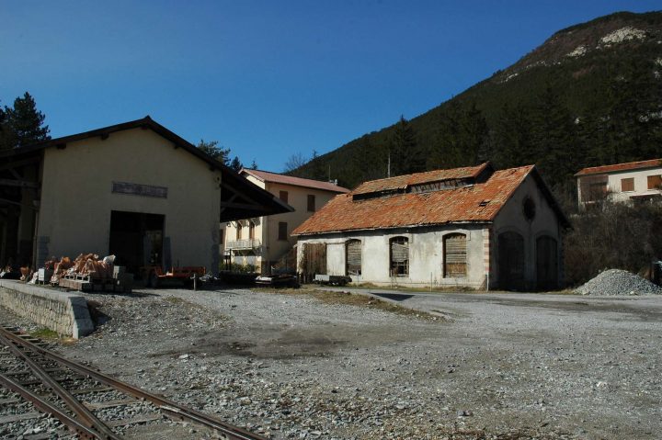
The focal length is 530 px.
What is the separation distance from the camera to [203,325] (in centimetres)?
1158

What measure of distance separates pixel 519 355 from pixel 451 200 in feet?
67.9

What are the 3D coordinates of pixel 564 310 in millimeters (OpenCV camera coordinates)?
(6841, 2634, 15477)

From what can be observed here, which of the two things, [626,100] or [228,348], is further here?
[626,100]

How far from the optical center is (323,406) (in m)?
5.78

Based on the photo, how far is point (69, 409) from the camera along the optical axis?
5.75 meters

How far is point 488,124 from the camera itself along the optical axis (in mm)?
69938

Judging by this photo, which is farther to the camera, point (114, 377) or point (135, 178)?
point (135, 178)

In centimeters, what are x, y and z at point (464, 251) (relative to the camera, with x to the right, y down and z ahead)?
(658, 154, 2603)

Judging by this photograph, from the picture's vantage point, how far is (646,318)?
44.0ft

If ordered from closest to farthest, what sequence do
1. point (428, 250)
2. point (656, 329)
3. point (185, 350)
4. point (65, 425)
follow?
point (65, 425) < point (185, 350) < point (656, 329) < point (428, 250)

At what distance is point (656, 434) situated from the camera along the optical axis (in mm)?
4723

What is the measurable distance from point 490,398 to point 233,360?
13.2 ft

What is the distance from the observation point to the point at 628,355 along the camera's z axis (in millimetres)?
8273

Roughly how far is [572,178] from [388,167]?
19.2m

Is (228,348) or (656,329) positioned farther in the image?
(656,329)

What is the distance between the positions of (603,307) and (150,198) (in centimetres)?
1671

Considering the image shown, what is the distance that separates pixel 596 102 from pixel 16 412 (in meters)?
60.0

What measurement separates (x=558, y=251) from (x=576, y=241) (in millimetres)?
6054

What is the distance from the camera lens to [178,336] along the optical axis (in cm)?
1051

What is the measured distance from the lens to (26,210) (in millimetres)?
21609

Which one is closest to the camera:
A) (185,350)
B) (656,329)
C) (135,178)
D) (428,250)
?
(185,350)

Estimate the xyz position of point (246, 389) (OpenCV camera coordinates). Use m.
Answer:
(-1.04, 2.09, 6.55)
